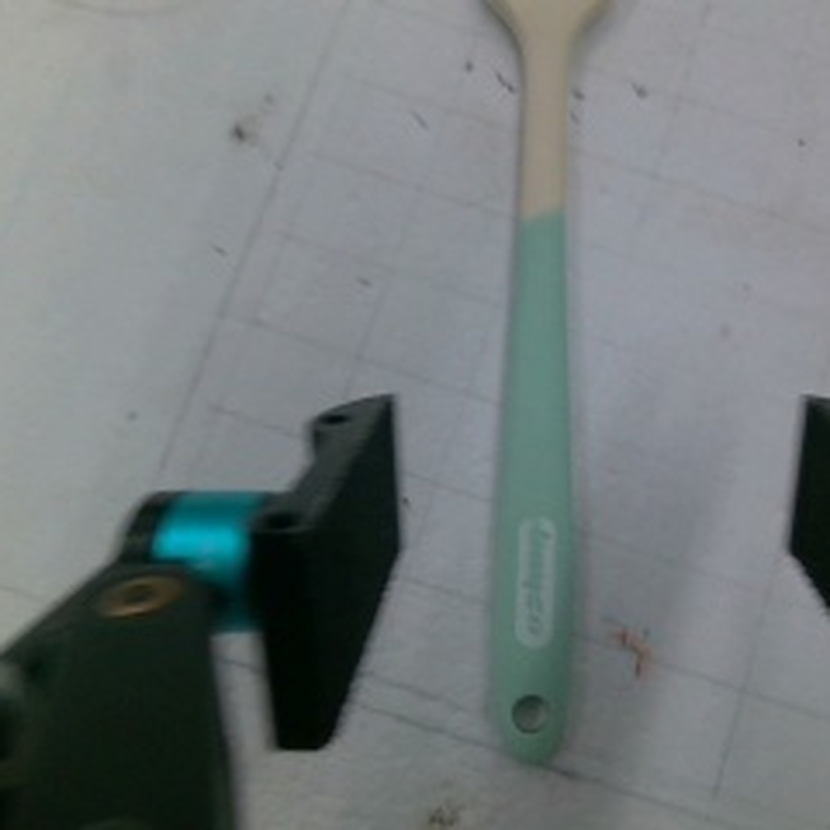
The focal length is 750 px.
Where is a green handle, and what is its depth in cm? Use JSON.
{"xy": [534, 517], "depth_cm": 15.0}
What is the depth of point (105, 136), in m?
0.16
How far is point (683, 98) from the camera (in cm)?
16.8
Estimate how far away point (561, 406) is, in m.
0.15
